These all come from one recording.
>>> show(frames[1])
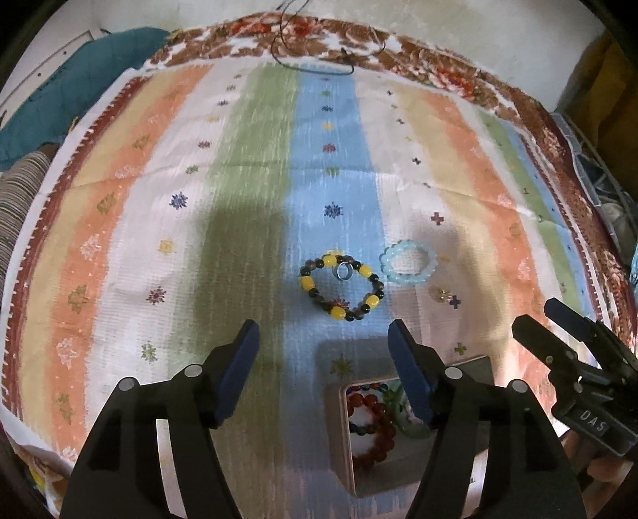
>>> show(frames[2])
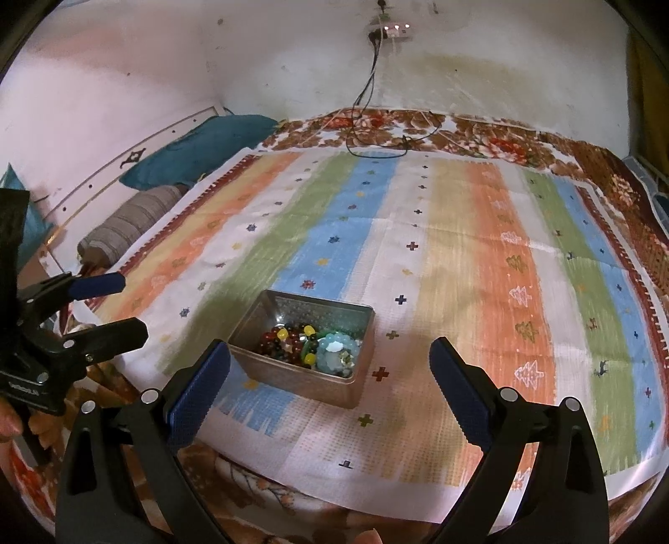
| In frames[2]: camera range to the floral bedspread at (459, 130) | 75.7 centimetres |
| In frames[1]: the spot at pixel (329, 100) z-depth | 39.0 centimetres |
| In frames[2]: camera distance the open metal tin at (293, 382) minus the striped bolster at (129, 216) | -36.1 centimetres |
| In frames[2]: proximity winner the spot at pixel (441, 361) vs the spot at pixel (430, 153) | The spot at pixel (441, 361) |
